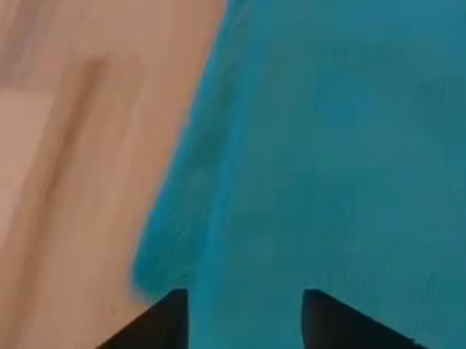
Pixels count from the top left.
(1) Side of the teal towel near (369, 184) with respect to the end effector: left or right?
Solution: Right.
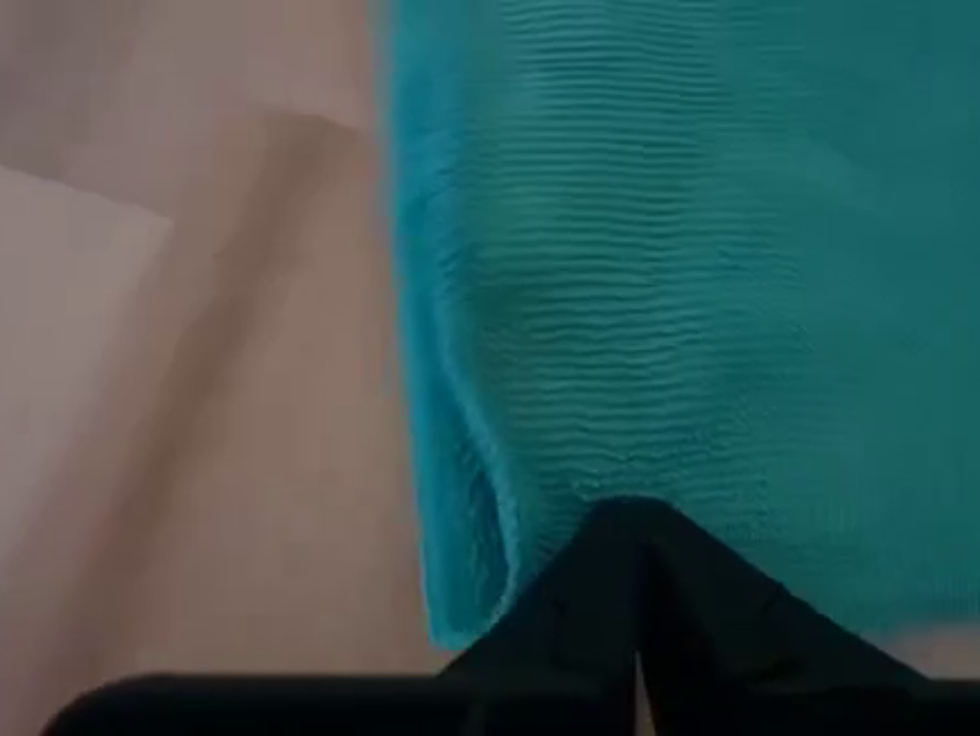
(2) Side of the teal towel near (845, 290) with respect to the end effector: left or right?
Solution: Right.
